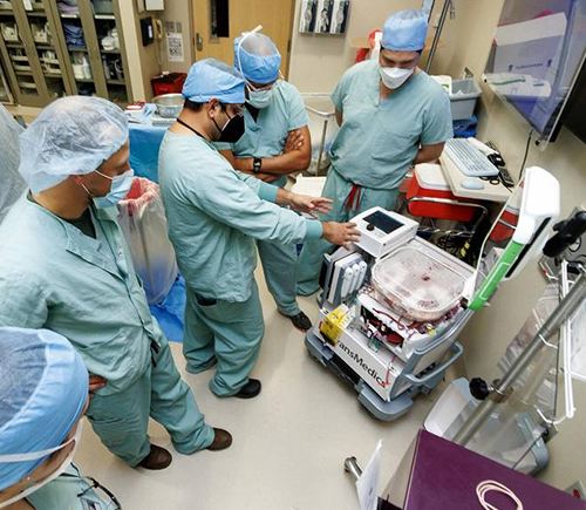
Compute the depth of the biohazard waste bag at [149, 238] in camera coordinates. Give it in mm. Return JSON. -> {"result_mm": 2571}
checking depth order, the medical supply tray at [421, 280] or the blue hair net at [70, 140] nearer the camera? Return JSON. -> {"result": "blue hair net"}
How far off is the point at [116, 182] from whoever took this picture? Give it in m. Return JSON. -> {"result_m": 1.392}
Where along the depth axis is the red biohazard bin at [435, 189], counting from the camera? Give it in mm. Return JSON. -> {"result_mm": 2392}
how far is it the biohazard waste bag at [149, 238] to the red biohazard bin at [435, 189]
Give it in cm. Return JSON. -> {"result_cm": 152.7}
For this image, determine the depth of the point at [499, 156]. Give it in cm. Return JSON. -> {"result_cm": 247.3}
